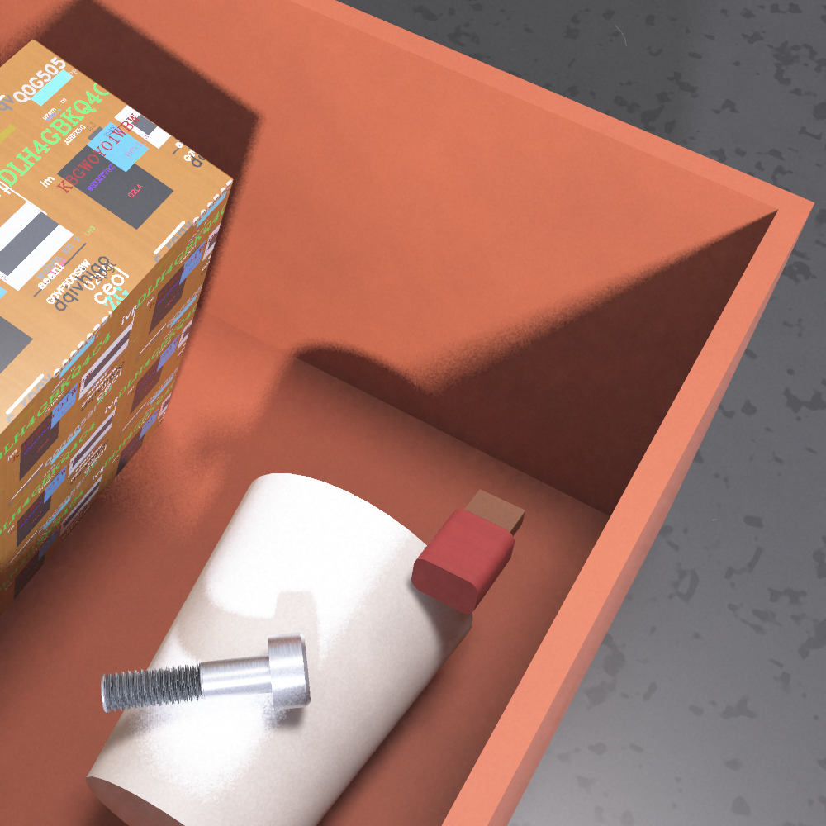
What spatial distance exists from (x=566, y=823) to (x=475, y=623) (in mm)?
71

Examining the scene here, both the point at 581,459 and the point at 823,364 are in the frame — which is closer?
the point at 581,459

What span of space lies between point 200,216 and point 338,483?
15.4 centimetres

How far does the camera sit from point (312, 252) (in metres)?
0.415

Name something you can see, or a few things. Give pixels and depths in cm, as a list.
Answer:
- plug [468,552]: 33.7 cm

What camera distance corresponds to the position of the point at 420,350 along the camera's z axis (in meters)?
0.426

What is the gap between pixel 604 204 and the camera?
0.329m

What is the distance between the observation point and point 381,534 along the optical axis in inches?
13.55

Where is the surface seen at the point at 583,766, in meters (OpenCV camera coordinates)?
(0.055, 0.113, 0.395)

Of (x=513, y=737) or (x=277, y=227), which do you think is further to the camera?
(x=277, y=227)

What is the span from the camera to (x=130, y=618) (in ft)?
1.348

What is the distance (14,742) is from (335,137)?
0.212 meters

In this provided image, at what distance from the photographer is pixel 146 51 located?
0.381 m

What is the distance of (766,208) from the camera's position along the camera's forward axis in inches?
11.90

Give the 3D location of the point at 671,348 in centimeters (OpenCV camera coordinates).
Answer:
(7.5, -1.9, 35.8)

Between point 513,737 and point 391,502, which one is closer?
point 513,737

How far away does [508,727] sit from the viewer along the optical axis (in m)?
0.225

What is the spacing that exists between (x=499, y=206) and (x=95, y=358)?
122 millimetres
